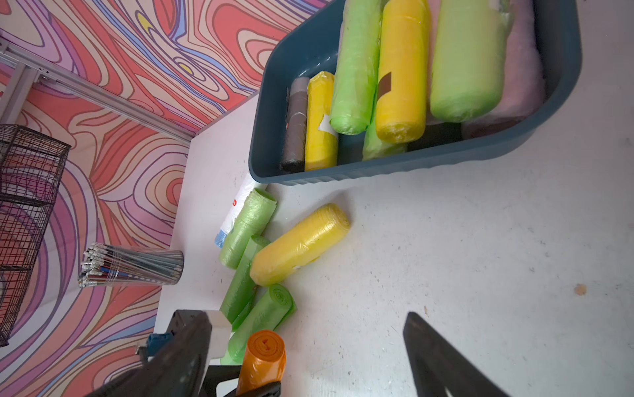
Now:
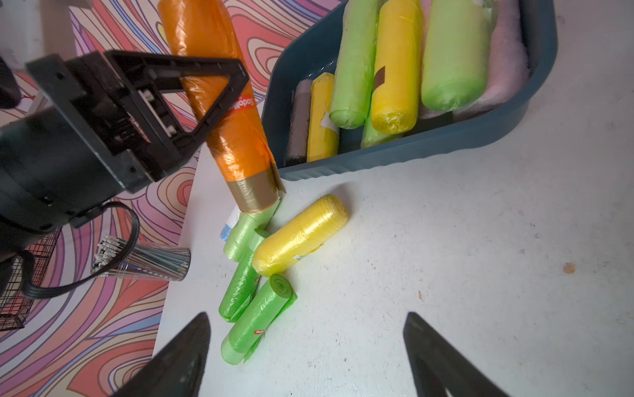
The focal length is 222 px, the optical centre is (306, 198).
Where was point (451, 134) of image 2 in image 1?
[463, 151]
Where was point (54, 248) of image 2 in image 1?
[36, 258]
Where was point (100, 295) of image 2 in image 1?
[89, 303]
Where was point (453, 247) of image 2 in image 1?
[460, 262]
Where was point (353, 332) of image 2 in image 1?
[356, 346]
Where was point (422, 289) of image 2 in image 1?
[427, 305]
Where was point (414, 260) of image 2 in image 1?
[419, 274]
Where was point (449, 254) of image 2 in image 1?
[456, 269]
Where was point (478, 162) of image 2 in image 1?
[486, 174]
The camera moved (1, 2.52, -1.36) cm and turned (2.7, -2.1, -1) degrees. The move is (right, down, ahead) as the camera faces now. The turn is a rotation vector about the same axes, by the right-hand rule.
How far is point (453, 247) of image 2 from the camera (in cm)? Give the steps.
In image 1: (460, 262)
Lens distortion: small
Corrected for the turn = (460, 262) rotated by (-2.7, 2.1, 1) degrees = (474, 278)
Disparity in y = 278 - 247 = 31 px
Pixels from centre = 278 - 198 = 80 px
Depth = (focal length * move down - pixels from centre * move ahead) / disparity = (222 * 2.52 - 80 * (-1.36)) / 31 = (559.44 - (-108.8)) / 31 = 668.24 / 31 = 21.6 cm
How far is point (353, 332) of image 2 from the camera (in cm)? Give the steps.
In image 1: (356, 346)
Lens distortion: small, but non-square pixels can throw off triangulation
Estimated depth: about 26.4 cm
